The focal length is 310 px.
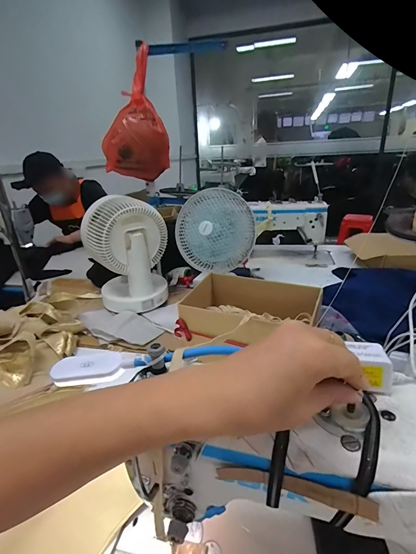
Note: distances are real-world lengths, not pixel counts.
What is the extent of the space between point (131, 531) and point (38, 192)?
5.457 ft

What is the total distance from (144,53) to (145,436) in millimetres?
1006

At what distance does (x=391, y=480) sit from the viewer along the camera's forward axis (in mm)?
212

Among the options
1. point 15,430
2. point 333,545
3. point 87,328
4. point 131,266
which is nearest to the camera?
point 15,430

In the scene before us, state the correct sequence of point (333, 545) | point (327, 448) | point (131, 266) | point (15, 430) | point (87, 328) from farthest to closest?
point (131, 266)
point (87, 328)
point (333, 545)
point (327, 448)
point (15, 430)

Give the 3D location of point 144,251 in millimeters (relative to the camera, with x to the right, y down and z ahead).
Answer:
(-184, -75, 888)

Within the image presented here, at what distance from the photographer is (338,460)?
224 mm

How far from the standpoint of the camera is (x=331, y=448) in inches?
9.07

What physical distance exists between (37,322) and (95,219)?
0.312 meters

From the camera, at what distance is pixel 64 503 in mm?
403

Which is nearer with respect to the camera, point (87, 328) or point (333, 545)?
point (333, 545)

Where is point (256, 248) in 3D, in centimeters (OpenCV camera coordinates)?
(22.5, -13.5, 143.3)

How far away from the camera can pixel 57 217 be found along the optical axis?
1835 millimetres

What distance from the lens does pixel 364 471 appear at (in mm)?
219

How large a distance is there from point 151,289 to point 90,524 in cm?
63.1

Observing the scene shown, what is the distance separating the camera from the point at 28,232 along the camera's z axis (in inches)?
57.86

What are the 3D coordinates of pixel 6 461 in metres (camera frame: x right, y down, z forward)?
(-0.119, 0.109, 0.182)

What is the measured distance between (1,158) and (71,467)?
2244mm

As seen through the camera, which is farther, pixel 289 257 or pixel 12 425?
pixel 289 257

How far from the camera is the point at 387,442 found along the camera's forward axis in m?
0.229

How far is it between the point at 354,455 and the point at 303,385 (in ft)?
0.266

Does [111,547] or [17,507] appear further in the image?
[111,547]

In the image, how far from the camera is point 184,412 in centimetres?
18.8
